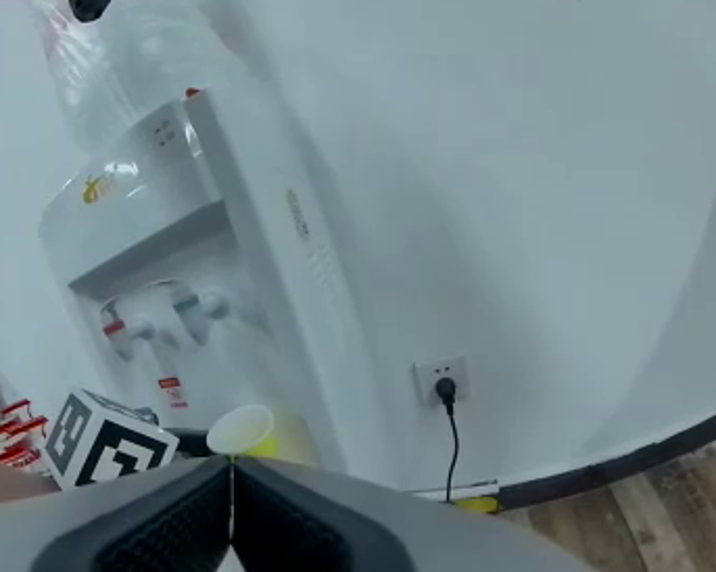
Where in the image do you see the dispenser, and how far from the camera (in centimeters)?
[195, 236], 26.2 centimeters

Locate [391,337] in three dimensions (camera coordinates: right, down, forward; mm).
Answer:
(56, 83, 537)

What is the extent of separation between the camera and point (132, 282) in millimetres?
288

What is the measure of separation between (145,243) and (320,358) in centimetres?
20.3

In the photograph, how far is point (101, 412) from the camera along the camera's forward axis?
14.2cm

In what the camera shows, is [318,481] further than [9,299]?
No

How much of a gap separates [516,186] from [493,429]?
0.404 meters

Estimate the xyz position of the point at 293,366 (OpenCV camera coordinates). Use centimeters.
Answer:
(-5.5, 7.2, 27.4)

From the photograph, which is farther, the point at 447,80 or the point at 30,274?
the point at 30,274

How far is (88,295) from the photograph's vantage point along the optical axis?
27.6 centimetres

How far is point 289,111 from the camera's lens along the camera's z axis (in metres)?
0.454

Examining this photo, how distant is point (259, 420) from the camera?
294 millimetres

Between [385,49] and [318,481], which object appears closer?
[318,481]

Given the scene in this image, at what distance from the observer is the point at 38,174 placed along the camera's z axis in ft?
1.622

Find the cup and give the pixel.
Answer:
[243,429]

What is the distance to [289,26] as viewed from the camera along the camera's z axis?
0.417 m

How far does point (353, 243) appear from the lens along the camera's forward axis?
50.1 centimetres

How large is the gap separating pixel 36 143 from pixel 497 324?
1079mm

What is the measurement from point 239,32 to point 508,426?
820 millimetres
